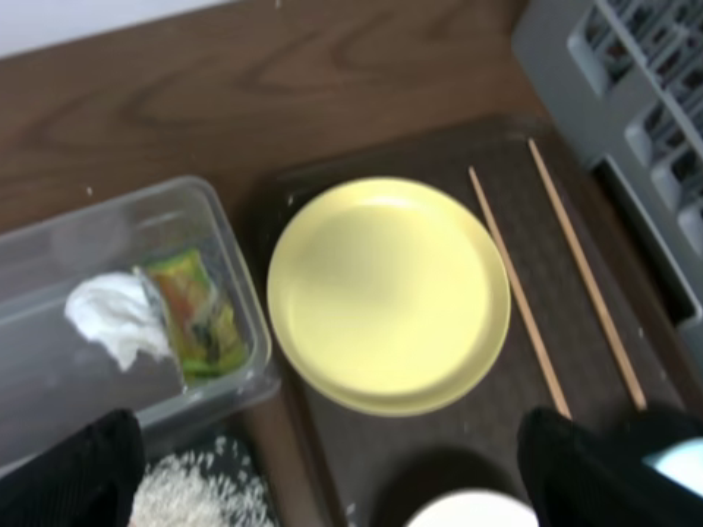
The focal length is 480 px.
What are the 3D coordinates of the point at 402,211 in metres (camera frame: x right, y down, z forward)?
(0.041, -0.043, 0.397)

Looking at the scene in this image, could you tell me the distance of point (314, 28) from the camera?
46.3 centimetres

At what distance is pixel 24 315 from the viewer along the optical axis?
0.34 metres

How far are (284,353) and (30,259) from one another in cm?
17.8

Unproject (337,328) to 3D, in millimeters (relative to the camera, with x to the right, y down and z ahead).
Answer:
(-11, 50, 363)

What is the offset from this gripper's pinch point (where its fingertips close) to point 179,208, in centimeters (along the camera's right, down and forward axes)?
(-10.7, -7.0, 21.1)

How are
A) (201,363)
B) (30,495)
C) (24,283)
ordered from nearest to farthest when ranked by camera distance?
(30,495) < (201,363) < (24,283)

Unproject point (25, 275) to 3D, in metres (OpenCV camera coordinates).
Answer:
(-0.221, 0.008, 0.309)

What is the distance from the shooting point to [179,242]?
34.3cm

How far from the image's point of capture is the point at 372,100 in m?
0.44

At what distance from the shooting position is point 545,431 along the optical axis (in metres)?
0.08

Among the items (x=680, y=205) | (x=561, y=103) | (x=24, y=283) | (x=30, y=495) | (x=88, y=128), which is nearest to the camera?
(x=30, y=495)

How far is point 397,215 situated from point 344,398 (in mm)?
153

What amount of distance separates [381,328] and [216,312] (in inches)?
5.07

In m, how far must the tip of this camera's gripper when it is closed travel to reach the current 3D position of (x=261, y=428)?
0.26

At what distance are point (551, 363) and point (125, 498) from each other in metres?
0.35

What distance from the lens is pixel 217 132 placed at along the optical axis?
416 millimetres

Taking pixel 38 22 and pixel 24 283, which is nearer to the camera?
pixel 24 283

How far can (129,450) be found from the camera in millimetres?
89

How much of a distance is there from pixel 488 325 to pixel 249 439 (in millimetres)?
196

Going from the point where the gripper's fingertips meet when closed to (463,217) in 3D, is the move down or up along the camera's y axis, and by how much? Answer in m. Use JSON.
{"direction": "up", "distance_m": 0.071}

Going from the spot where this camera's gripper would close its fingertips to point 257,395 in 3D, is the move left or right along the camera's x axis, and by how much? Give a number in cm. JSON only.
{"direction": "left", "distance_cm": 6.3}

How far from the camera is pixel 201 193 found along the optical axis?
28.2 cm

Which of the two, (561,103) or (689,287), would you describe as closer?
(689,287)

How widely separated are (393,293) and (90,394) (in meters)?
0.23

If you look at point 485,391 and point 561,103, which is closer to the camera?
point 485,391

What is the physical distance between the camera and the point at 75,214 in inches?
10.93
